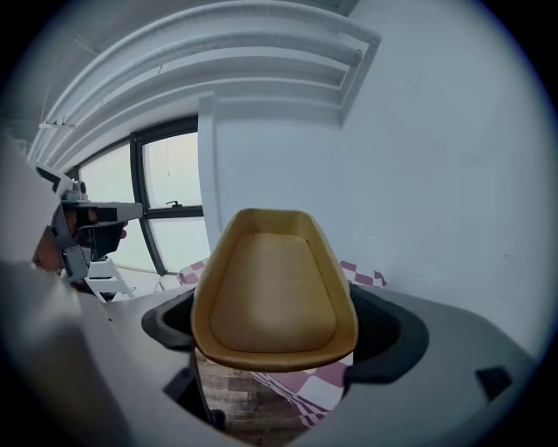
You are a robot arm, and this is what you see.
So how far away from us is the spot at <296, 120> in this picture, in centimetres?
79.3 centimetres

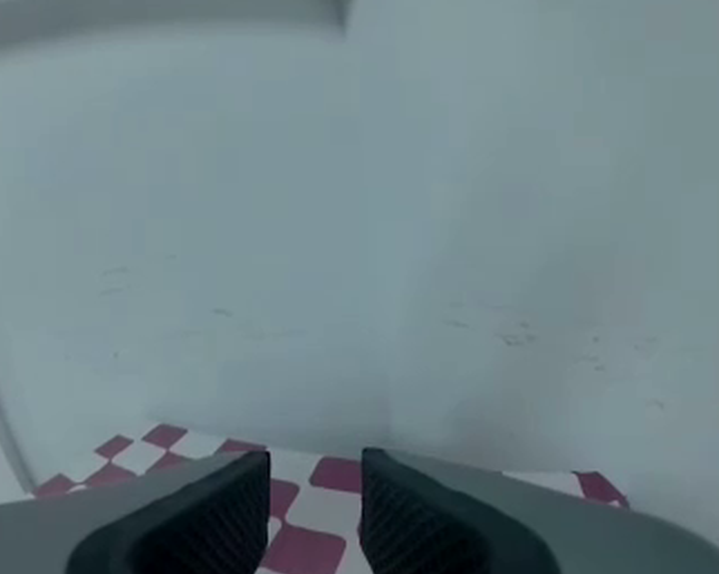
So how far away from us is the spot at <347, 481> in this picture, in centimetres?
42.0 centimetres

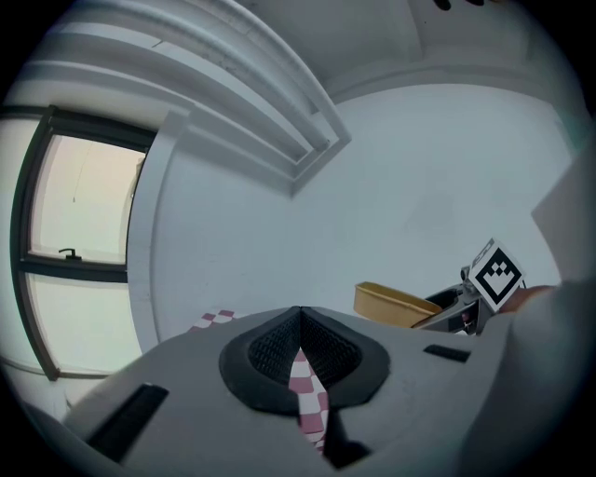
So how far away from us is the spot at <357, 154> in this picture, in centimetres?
87.0 centimetres

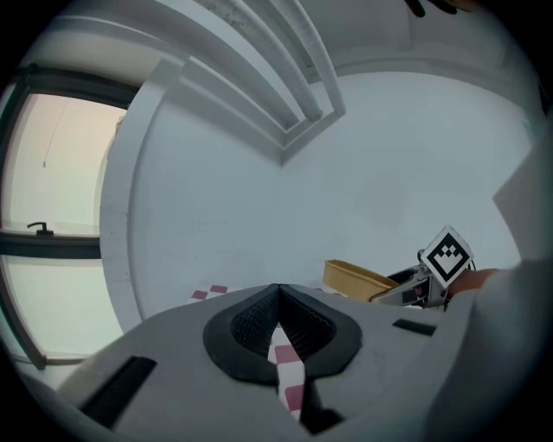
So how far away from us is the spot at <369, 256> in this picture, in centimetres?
66.8 centimetres

